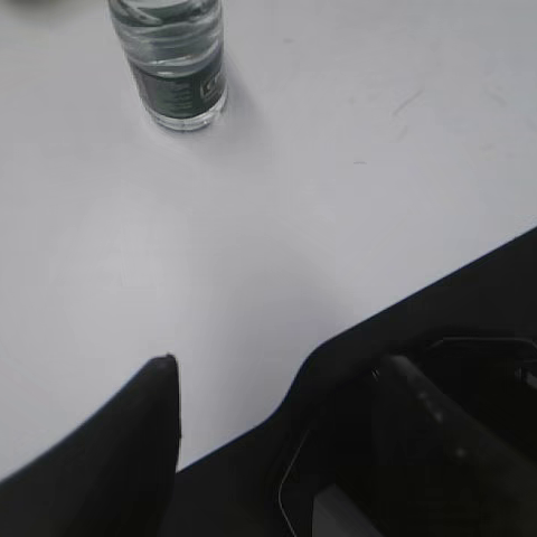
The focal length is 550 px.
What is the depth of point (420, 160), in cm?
38.9
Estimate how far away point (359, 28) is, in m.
0.410
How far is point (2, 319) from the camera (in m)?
0.352
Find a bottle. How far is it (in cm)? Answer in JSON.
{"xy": [170, 38], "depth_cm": 28.3}
